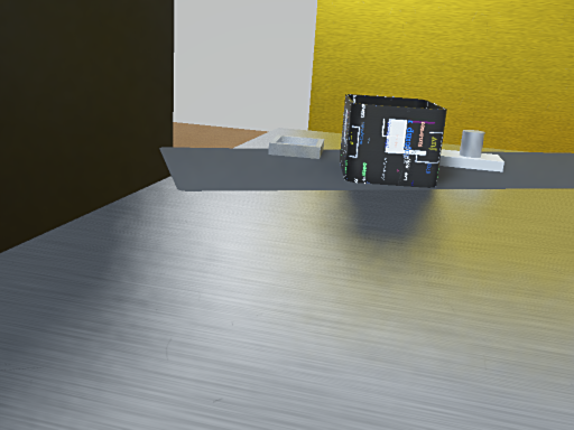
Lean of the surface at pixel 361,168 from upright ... 0 degrees
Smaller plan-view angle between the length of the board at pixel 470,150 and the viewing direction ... 80 degrees
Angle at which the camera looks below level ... 16 degrees
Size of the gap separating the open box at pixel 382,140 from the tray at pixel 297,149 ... 26 mm
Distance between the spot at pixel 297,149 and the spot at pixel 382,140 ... 163 mm
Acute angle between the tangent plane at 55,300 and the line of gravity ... 90 degrees
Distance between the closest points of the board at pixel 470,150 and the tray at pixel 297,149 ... 132 mm
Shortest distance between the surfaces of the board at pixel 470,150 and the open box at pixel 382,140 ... 15 mm
